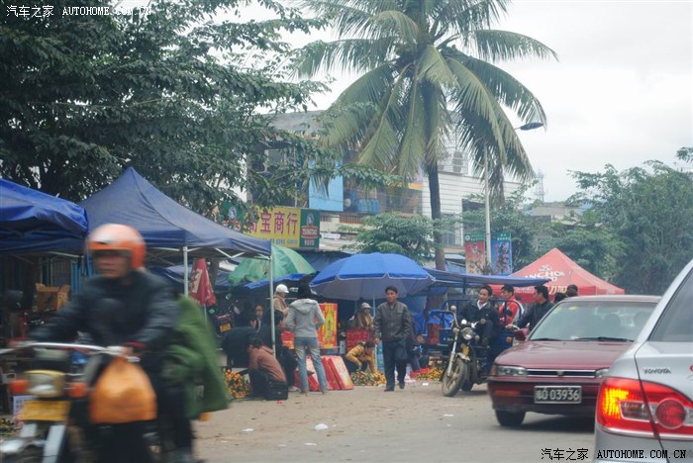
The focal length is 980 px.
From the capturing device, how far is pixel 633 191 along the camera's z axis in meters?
41.2

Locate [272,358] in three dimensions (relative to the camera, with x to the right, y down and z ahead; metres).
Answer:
(-1.15, 1.99, 15.38)

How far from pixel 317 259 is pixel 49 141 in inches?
620

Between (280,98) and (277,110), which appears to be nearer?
(280,98)

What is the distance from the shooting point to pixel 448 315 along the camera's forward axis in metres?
22.7

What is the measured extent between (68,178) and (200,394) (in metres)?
9.06

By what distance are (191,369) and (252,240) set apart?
868cm

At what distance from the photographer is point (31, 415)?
4.91 meters

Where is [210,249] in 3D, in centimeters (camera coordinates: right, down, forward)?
(-204, 27, 1473)

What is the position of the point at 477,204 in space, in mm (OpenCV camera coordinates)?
(6638, -1378, 49719)

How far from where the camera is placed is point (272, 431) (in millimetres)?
11266

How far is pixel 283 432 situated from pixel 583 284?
1894cm

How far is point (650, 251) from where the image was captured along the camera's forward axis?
40.9 m

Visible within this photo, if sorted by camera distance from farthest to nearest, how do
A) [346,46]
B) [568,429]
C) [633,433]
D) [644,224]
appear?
[644,224]
[346,46]
[568,429]
[633,433]

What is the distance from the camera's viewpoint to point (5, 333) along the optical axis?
12625 mm

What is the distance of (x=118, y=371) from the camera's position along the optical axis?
491cm

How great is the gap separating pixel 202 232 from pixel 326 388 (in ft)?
15.5

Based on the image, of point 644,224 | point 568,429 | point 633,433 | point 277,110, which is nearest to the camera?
point 633,433

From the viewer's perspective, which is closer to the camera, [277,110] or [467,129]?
[277,110]

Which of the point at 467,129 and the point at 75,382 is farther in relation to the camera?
the point at 467,129

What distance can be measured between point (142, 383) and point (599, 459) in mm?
2242

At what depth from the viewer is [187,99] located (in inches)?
641

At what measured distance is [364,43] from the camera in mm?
28109
